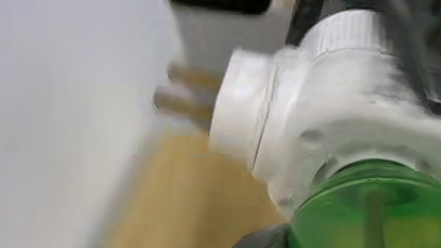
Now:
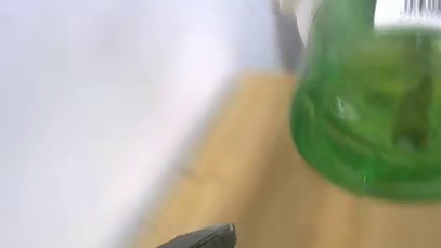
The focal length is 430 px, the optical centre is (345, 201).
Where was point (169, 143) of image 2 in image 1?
[82, 224]
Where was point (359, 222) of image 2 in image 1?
out of view
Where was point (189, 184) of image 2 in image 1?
out of view
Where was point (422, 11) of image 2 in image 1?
moved
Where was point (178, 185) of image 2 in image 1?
out of view
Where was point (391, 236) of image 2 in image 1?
out of view
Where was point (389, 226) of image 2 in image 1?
out of view
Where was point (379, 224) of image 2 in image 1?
out of view
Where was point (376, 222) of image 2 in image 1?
out of view
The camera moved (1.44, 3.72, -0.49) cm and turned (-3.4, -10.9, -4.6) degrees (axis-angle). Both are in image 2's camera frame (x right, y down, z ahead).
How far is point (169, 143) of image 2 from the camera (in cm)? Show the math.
In image 1: (82, 224)
Lens distortion: small
With the camera's turn undone = (82, 224) rotated by (3.4, 10.9, 4.6) degrees = (184, 181)
Parallax in y = 181 − 143 = 38 px
Pixels from centre = 181 − 201 = -20 px
Depth = (focal length × move down − pixels from centre × move ahead) ÷ parallax = (430 × 3.72 − (-20) × (-0.49)) ÷ 38 = (1599.6 − 9.8) ÷ 38 = 1589.8 ÷ 38 = 41.8 cm
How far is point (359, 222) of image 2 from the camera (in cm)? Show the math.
In image 1: out of view, so can't triangulate
Estimated depth ≈ 34.4 cm
